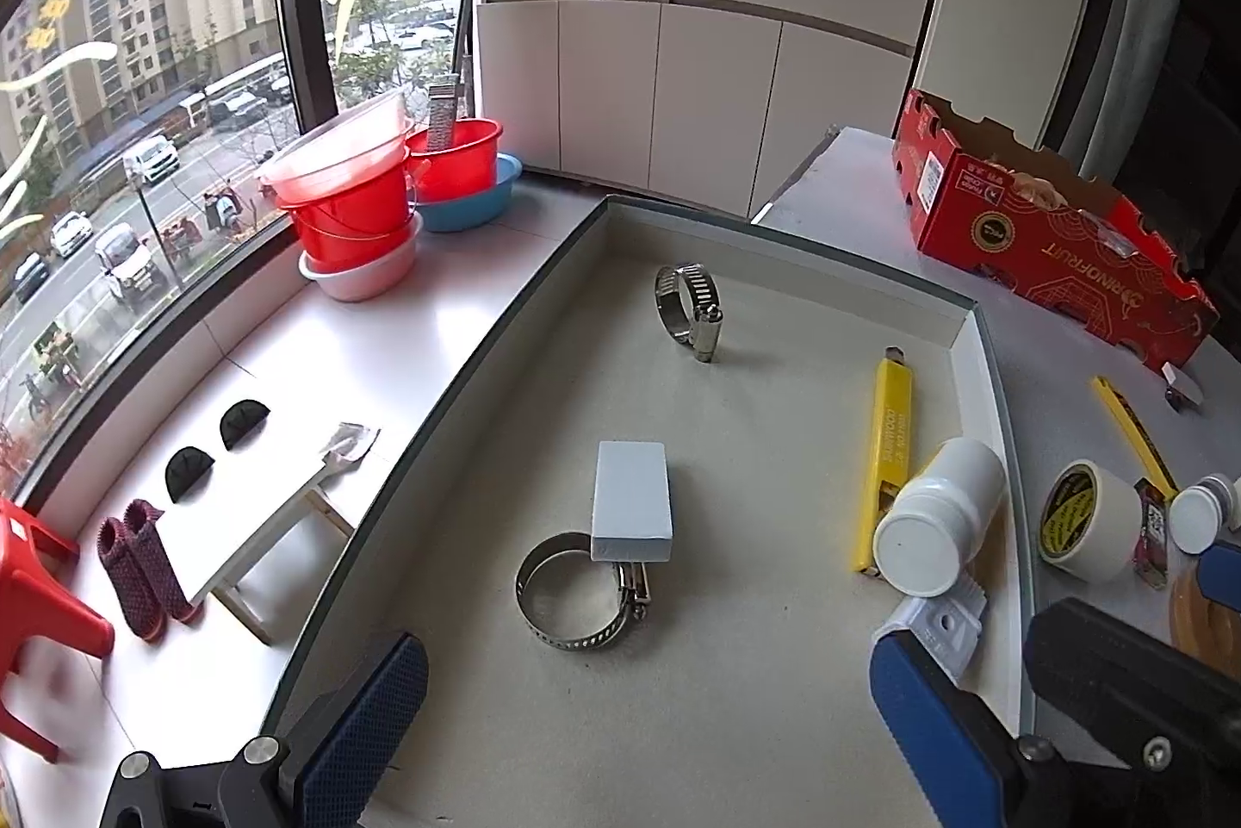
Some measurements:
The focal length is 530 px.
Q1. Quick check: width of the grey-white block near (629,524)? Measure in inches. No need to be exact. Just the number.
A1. 1

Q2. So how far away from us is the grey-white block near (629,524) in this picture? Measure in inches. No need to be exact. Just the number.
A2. 6

